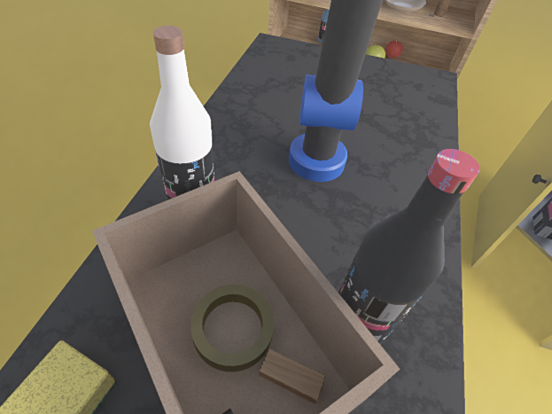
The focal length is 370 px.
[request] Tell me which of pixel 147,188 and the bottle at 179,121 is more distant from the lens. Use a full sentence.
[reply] From the camera's viewpoint, the farther of pixel 147,188 and the bottle at 179,121 is pixel 147,188.
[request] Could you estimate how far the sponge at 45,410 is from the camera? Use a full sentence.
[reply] The sponge at 45,410 is at a depth of 374mm.
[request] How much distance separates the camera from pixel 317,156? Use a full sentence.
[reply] From the viewpoint of this photo, pixel 317,156 is 648mm away.
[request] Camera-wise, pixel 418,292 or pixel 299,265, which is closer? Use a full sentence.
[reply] For pixel 418,292 versus pixel 299,265, closer to the camera is pixel 418,292.
